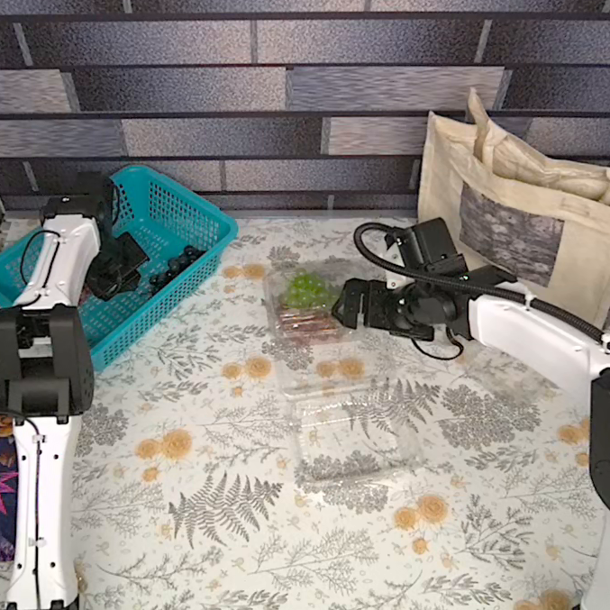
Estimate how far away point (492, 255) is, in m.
1.065
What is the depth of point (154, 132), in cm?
114.1
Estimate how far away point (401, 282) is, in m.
1.141
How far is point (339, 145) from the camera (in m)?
1.166
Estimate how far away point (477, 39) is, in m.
1.017
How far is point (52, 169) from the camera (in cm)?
120.4
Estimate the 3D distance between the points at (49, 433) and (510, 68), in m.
0.876
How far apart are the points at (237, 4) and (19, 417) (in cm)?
65.1
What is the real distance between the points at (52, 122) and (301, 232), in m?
0.476
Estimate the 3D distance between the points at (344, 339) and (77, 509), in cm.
47.2
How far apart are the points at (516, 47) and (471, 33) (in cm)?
8.0
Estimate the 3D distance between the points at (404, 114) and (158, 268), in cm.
50.3
